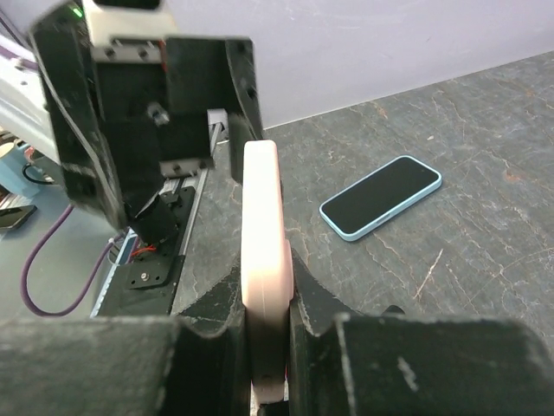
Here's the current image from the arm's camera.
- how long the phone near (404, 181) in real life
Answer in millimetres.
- 152 mm
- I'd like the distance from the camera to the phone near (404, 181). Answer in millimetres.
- 439 mm
